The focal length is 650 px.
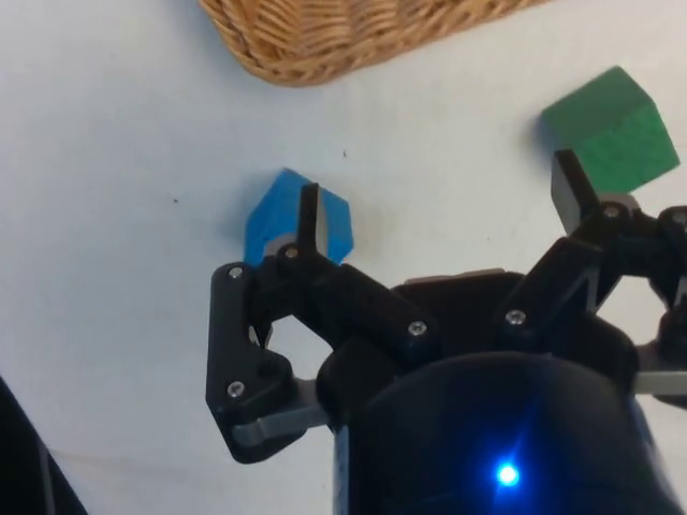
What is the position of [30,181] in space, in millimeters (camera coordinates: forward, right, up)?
(410, -196, 54)

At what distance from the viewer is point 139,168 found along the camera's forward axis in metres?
0.407

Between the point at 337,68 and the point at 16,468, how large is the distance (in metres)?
0.491

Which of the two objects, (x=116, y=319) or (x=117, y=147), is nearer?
(x=117, y=147)

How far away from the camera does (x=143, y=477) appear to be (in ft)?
2.022

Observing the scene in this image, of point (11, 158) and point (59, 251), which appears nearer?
point (11, 158)

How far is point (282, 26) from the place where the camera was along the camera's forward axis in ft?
1.033

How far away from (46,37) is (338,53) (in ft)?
0.545

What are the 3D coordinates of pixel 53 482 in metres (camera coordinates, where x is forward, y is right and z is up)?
(0.610, -0.271, -0.198)

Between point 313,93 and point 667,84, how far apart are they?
8.20 inches

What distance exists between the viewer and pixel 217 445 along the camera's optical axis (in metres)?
0.591

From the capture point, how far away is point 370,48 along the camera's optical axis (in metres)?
0.306

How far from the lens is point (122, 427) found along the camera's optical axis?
0.567 meters

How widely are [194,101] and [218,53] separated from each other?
0.033 meters

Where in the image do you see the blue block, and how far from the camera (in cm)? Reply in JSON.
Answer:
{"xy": [281, 206], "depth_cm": 38.2}

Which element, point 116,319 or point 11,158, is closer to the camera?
point 11,158

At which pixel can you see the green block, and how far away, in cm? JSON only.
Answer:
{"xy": [612, 128], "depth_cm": 35.3}

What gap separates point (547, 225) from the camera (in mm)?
451

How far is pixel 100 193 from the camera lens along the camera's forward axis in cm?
41.7
